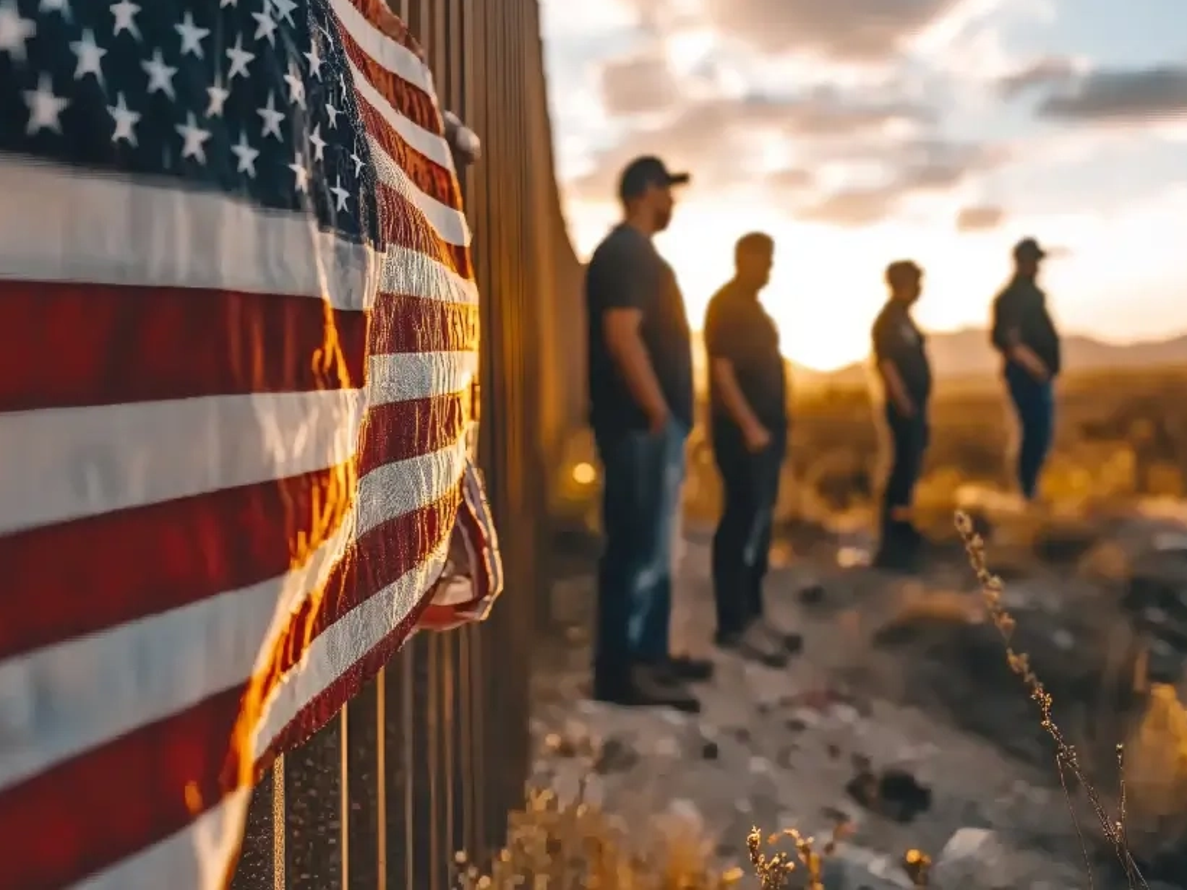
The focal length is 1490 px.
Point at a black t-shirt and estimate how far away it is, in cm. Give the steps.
Pixel: (660, 330)
Edge pixels: (628, 226), (644, 428)
Span in the image = √((644 - 628)² + (428 - 226)²) = 203 px
Actual span ≈ 66.3 cm
Depth = focal length × actual span / span in the image = 1490 × 66.3 / 203 = 486.6 cm
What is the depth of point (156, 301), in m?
1.831
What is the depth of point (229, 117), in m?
1.866
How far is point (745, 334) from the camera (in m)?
5.562
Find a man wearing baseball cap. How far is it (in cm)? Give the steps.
Pixel: (638, 442)
Edge pixels: (638, 161), (642, 702)
Span in the image = √((642 - 638)² + (702 - 161)²) = 541 px
Actual span ≈ 179.6 cm
Depth = focal length × actual span / span in the image = 1490 × 179.6 / 541 = 494.6 cm
